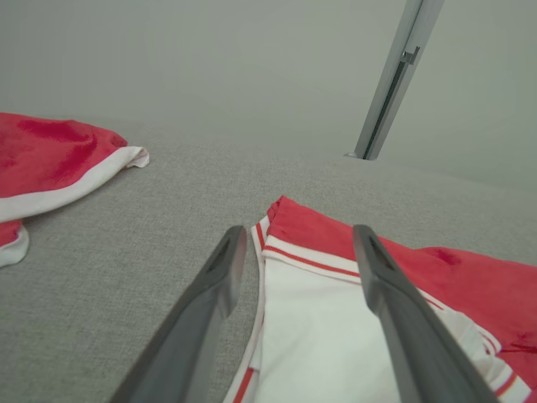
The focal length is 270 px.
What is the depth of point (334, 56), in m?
0.59
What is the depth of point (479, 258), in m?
0.21
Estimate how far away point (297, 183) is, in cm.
29.8
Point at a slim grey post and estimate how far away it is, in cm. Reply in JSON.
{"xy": [409, 41], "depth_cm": 56.9}
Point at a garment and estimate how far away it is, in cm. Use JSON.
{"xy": [28, 163], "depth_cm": 20.0}
